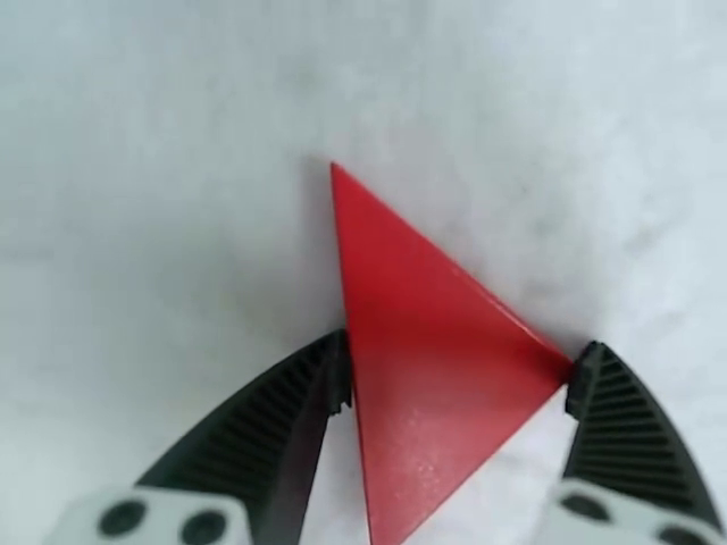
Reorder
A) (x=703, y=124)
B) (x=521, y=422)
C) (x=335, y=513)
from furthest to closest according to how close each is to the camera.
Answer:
(x=335, y=513) > (x=521, y=422) > (x=703, y=124)

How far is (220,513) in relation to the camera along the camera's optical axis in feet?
0.240

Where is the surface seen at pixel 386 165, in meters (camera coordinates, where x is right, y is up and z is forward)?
(0.002, 0.023, 0.108)

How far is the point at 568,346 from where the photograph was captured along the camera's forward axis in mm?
122

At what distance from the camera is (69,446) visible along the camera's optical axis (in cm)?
13.8

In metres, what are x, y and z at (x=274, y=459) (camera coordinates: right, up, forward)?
(-0.018, -0.032, 0.088)

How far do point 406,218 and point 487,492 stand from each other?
8.2 cm

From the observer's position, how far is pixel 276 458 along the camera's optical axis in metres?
0.089

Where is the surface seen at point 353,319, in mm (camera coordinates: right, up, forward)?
(-6, -11, 119)

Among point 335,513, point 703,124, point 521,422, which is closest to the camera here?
point 703,124

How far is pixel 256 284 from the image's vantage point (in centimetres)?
12.0

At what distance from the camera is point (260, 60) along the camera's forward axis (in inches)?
3.95

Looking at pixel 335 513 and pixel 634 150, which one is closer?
pixel 634 150

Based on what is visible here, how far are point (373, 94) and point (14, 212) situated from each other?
0.278ft

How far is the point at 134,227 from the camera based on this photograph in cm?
11.5

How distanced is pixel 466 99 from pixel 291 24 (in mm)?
36

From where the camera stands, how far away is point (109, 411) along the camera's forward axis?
0.440 feet

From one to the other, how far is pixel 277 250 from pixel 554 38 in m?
0.071

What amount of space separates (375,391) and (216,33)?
85 millimetres

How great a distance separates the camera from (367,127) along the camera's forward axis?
0.345ft

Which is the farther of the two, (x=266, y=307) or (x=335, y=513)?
(x=335, y=513)

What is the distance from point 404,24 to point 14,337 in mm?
118

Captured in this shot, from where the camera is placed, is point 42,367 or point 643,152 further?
point 42,367
